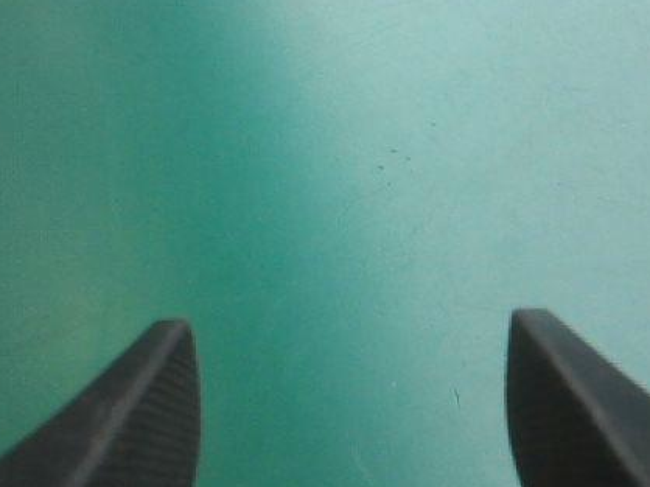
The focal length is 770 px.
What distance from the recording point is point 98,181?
479mm

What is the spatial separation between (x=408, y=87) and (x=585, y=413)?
39.6cm

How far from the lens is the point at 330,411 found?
1.243ft

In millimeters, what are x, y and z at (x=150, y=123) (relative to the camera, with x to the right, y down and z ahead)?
(-113, -77, 494)

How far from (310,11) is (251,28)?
1.66 inches

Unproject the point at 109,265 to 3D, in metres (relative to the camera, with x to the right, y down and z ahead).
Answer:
(-0.123, 0.012, 0.446)

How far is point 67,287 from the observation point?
44.5 cm

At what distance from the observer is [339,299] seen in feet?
1.33

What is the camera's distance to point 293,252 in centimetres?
42.5

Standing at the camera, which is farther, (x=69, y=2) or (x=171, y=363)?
(x=69, y=2)

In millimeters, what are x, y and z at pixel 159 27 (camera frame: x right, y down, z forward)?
(-117, -153, 537)

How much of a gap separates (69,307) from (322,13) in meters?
0.25

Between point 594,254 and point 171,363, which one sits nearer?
point 171,363

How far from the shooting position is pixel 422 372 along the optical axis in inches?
14.91

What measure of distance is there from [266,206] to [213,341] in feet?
0.27

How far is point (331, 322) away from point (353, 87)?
157 mm

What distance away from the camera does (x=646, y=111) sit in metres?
0.42

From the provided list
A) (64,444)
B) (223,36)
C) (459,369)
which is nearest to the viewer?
(64,444)

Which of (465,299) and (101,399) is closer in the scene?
(101,399)

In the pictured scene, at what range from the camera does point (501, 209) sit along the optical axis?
16.24 inches

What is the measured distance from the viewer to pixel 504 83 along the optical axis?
45.3 cm

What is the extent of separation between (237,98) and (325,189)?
9.7cm

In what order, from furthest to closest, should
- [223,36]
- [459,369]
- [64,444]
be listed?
[223,36], [459,369], [64,444]
